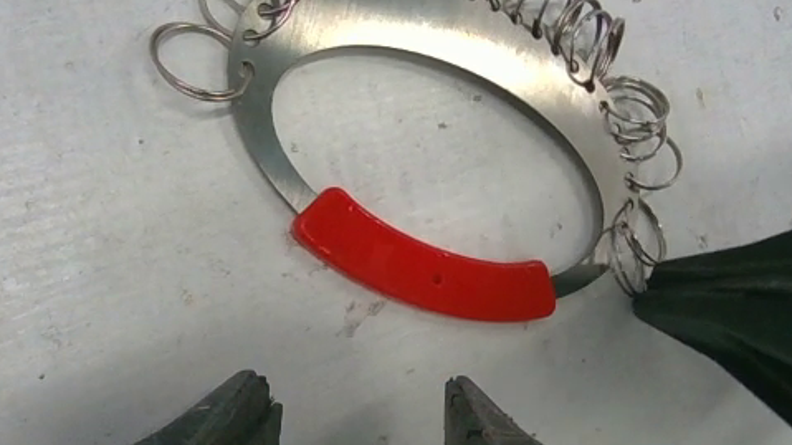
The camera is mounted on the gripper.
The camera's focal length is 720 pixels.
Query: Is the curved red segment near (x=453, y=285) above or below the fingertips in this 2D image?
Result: Above
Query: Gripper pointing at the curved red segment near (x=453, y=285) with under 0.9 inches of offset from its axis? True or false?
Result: False
